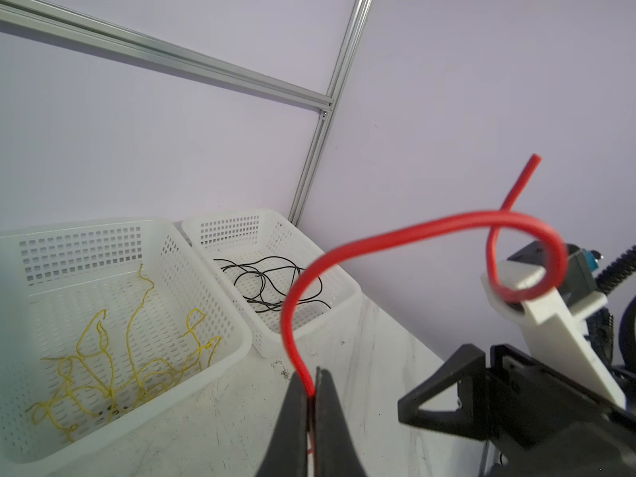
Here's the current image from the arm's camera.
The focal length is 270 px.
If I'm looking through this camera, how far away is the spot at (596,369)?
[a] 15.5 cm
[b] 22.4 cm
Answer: a
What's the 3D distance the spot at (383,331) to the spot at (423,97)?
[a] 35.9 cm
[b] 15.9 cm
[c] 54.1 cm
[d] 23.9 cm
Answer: c
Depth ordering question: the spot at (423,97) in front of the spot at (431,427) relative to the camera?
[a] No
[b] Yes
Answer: a
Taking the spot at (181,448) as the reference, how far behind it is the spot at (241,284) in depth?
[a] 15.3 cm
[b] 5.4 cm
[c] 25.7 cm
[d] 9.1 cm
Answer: c
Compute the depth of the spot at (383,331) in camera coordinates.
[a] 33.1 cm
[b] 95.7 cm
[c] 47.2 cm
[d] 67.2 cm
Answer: d
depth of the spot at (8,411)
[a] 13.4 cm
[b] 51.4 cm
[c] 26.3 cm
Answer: c
